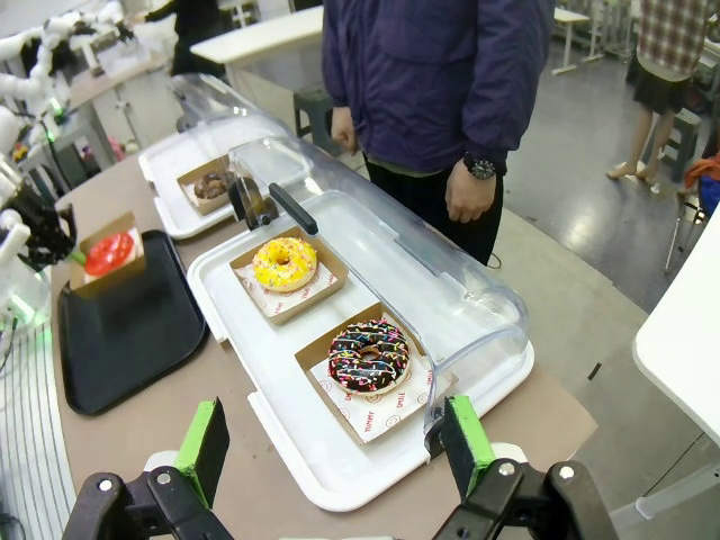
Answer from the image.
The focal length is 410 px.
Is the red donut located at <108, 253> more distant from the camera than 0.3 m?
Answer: yes
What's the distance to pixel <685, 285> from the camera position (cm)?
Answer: Somewhere near 49.9 cm.
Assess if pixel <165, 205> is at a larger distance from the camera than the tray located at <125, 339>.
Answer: yes
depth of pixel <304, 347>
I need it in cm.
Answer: Estimated at 47.7 cm.
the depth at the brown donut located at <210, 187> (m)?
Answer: That's 0.761 m.
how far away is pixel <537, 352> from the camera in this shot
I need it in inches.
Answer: Around 53.8 in.
